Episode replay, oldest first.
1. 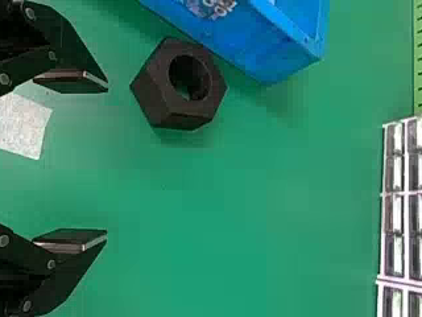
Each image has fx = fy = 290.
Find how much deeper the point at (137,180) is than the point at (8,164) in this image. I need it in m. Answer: roughly 0.056 m
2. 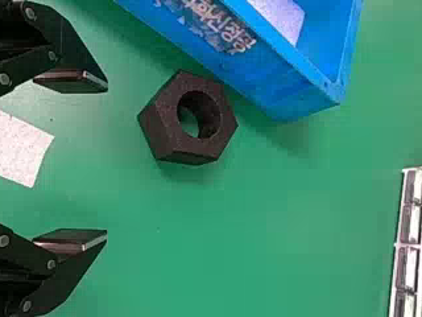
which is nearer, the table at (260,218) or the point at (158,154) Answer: the point at (158,154)
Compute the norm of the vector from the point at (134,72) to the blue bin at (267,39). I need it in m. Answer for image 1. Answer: roughly 0.163 m
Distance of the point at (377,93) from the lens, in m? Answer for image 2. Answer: roughly 0.570 m
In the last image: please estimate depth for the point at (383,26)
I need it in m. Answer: roughly 0.625 m
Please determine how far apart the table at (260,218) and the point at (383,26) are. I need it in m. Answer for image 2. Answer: roughly 0.565 m
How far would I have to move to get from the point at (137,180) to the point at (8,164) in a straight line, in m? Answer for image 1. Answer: roughly 0.110 m
